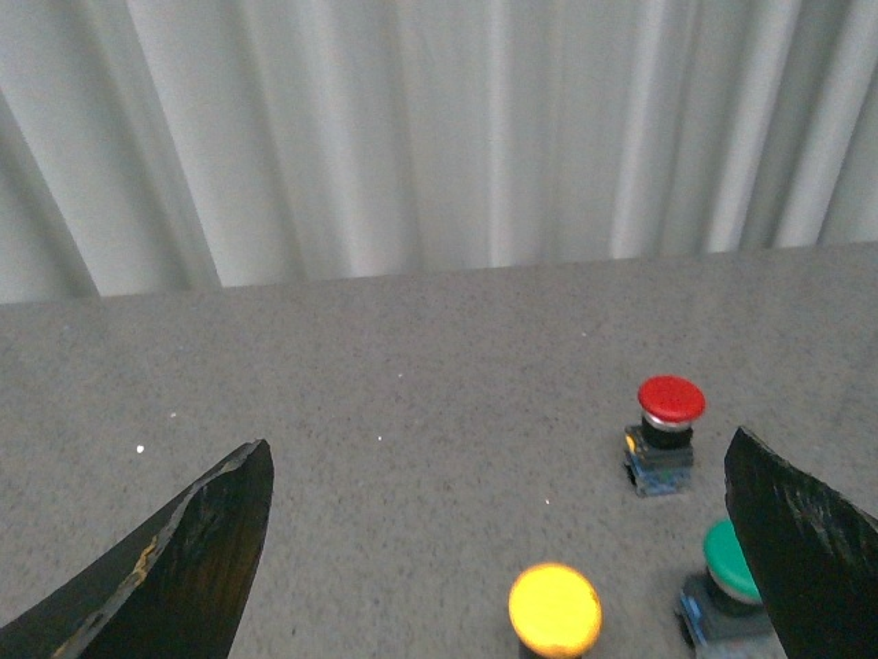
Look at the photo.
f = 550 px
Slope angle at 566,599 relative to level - 4 deg
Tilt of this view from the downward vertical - 55 deg
